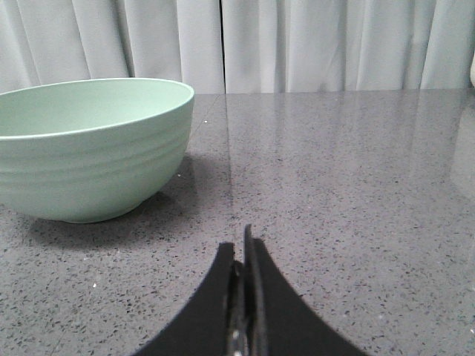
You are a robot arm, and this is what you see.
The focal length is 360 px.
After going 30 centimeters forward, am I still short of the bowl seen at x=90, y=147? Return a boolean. false
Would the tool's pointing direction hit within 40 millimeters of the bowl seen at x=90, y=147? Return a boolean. false
